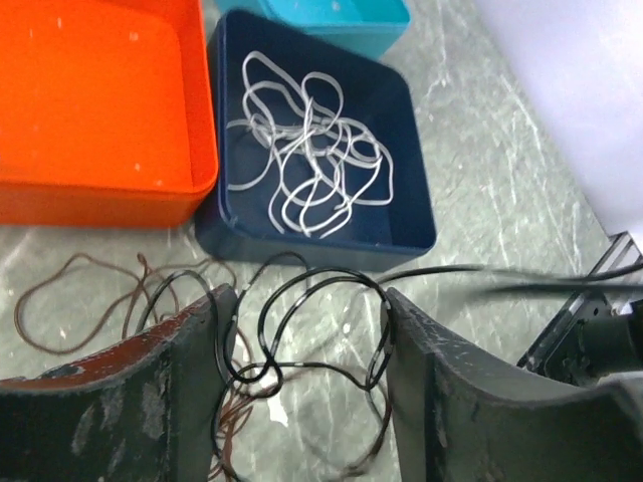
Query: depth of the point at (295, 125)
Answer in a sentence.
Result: Along the camera's viewing axis, the point at (295, 125) is 39.1 centimetres out.
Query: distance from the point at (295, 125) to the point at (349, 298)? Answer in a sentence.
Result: Between the point at (295, 125) and the point at (349, 298), the distance is 16.2 centimetres.
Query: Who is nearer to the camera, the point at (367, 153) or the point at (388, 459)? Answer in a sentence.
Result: For the point at (367, 153) versus the point at (388, 459), closer to the camera is the point at (388, 459).
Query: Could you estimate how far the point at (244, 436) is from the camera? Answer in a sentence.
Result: Looking through the camera, the point at (244, 436) is about 28.2 centimetres away.
